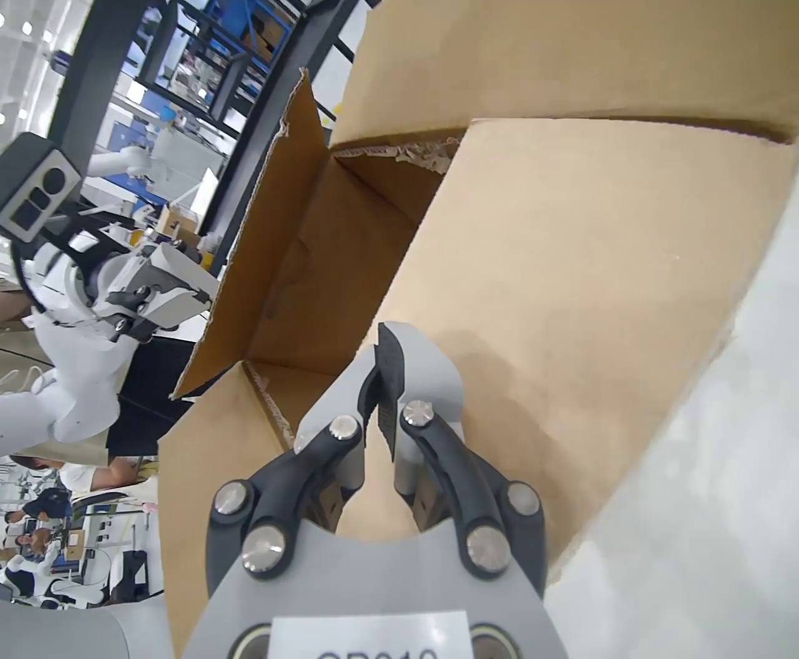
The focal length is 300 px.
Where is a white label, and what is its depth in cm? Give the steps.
Location: (371, 634)
Edges: (271, 634), (469, 634)
Apparent size = 469 − 271 = 198 px
Physical size ≈ 3.3 cm
Depth = focal length × physical size ÷ apparent size = 300 × 3.3 ÷ 198 = 5.0 cm
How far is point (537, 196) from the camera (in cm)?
12.3
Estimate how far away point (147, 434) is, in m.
0.75
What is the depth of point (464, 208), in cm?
14.8
